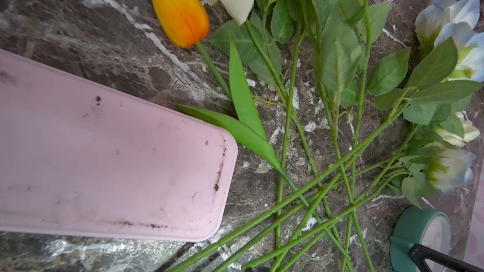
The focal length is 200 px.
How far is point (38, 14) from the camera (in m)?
0.131
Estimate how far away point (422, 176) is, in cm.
33.4
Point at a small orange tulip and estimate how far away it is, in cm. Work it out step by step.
Pixel: (179, 9)
Edge pixels: (159, 19), (199, 1)
Apparent span = √((199 − 159)² + (19 − 1)²) = 44 px
Physical span ≈ 3.2 cm
Depth = focal length × physical span / apparent span = 200 × 3.2 / 44 = 14.5 cm
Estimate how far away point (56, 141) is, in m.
0.123
